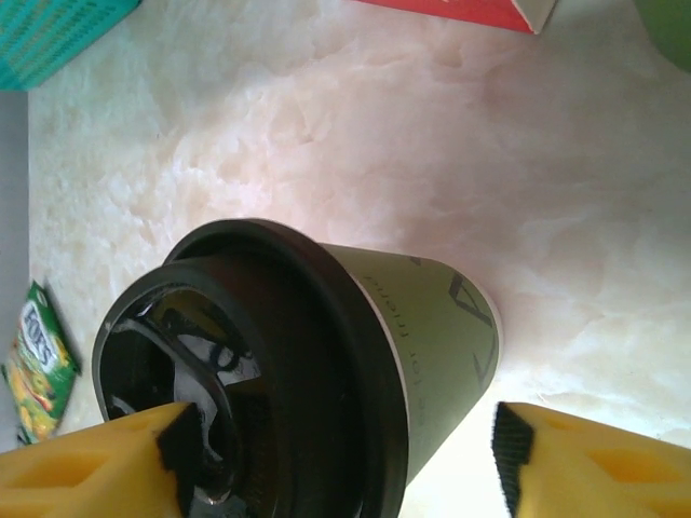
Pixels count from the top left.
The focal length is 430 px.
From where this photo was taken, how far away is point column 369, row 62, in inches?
8.1 inches
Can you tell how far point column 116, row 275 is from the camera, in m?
0.384 metres
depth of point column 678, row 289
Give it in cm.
13.5 centimetres
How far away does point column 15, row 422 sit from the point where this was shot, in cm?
58.8 centimetres
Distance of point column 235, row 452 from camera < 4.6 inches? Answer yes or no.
yes
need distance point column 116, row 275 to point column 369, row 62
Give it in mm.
304 millimetres
